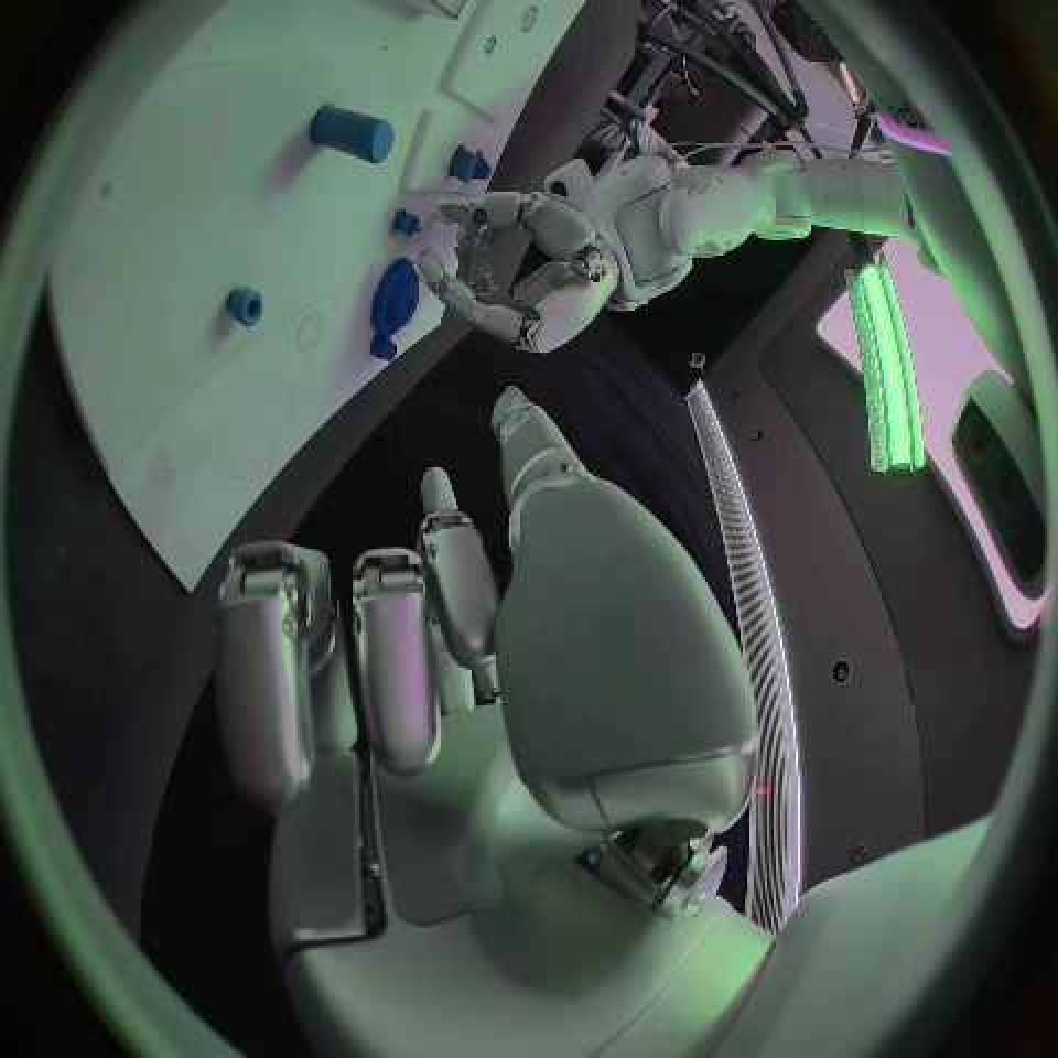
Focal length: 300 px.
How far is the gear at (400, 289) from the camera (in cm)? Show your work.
Physical size ≈ 5.5 cm
Edges: (379, 331), (412, 266)
Apparent size = sqrt((412 - 379)^2 + (331 - 266)^2) = 73 px
Distance from the camera = focal length * physical size / apparent size = 300 * 5.5 / 73 = 22.6 cm
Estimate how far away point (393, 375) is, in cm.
35.2
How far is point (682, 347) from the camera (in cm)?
252.2
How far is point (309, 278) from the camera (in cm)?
13.0
